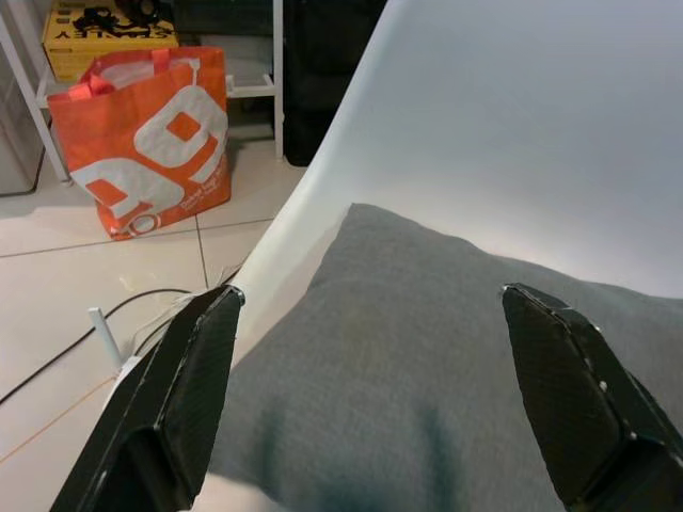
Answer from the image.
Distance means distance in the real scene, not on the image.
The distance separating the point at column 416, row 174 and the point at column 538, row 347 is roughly 32.9 centimetres.
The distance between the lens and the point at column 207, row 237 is 95.9 centimetres.
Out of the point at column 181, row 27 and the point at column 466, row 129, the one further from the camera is the point at column 181, row 27.
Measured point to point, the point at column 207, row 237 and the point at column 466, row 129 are 70.9 centimetres apart.
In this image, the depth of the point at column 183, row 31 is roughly 92.8 centimetres.
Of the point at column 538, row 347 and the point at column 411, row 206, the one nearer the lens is the point at column 538, row 347.
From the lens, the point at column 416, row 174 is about 40.8 centimetres away.
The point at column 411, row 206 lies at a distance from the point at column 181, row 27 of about 78.9 centimetres.
